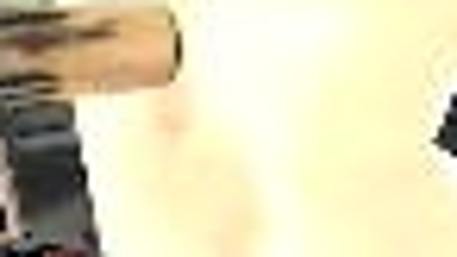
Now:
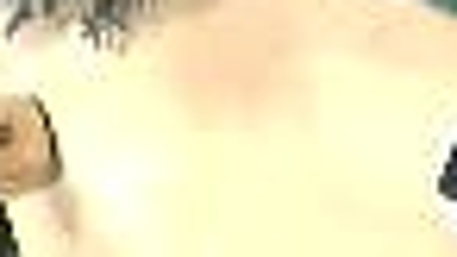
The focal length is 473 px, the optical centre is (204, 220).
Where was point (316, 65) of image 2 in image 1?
out of view
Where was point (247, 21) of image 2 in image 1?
out of view
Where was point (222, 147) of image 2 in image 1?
[386, 12]
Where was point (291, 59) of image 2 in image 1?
out of view
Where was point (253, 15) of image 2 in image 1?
out of view
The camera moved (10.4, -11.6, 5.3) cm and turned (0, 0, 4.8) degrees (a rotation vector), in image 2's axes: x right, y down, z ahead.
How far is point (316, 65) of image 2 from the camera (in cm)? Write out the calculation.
In image 1: out of view, so can't triangulate
Depth ≈ 18.2 cm
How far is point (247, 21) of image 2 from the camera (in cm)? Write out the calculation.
In image 1: out of view, so can't triangulate
Depth ≈ 20.4 cm
